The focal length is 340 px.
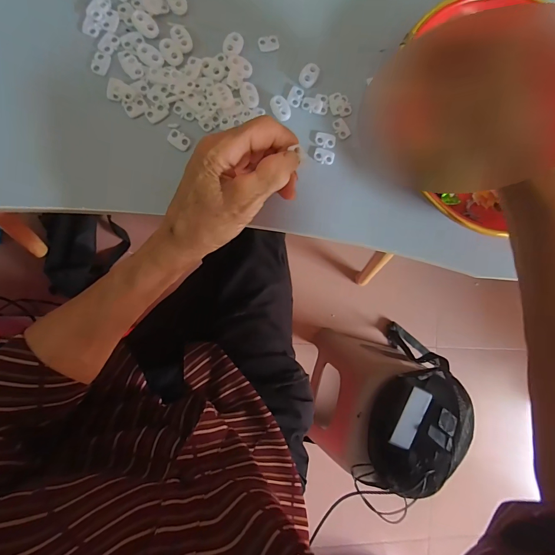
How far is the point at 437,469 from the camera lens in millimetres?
684

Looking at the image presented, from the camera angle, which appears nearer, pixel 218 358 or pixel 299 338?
pixel 218 358

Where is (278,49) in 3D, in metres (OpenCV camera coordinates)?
(0.001, -0.202, 0.299)

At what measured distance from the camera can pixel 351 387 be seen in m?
0.769

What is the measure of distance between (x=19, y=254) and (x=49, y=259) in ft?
0.481

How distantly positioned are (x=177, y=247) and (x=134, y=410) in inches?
8.63

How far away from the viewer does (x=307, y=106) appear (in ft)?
0.987

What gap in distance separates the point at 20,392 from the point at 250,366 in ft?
0.760

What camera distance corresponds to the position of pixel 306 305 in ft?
3.414

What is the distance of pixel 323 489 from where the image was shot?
109.0cm

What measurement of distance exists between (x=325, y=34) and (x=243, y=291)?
28.3 centimetres

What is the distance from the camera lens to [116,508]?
22.6cm

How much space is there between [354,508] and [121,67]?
4.347 ft

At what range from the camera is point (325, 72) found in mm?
306

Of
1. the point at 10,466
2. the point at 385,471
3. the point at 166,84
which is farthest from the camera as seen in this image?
the point at 385,471

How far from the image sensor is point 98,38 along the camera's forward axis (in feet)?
0.891

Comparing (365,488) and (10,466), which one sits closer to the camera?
(10,466)

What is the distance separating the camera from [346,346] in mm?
917

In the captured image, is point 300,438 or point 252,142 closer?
point 252,142

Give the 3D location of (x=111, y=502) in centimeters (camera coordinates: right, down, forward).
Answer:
(-11.3, 15.3, 23.1)

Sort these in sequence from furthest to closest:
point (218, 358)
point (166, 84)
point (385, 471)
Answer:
point (385, 471), point (218, 358), point (166, 84)

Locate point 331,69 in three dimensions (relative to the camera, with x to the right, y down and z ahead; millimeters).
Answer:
(50, -189, 308)

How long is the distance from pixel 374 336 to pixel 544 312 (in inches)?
34.54
